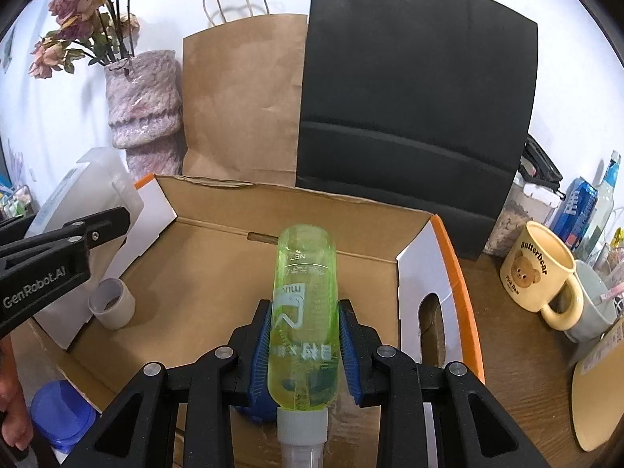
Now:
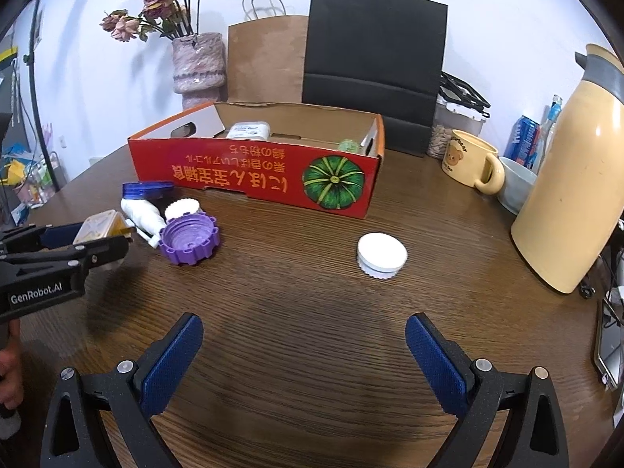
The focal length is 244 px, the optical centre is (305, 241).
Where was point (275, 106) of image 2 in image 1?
[255, 188]
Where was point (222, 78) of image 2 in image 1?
[175, 121]
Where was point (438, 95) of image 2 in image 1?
[517, 170]
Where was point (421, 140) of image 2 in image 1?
[482, 240]
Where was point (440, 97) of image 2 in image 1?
[518, 173]
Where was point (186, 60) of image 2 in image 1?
[119, 98]
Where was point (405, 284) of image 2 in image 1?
out of view
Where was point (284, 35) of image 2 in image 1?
[268, 49]
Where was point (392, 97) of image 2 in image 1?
[451, 172]
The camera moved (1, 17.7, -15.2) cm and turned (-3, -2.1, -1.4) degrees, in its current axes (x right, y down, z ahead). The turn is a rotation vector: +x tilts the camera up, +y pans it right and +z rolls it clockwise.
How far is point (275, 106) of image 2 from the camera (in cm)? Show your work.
Match in image 1: (255, 188)
Lens distortion: too large to triangulate
Depth ≈ 38.8 cm
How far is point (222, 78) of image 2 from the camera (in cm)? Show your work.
Match in image 1: (175, 121)
Lens distortion: too large to triangulate
Depth ≈ 45.8 cm
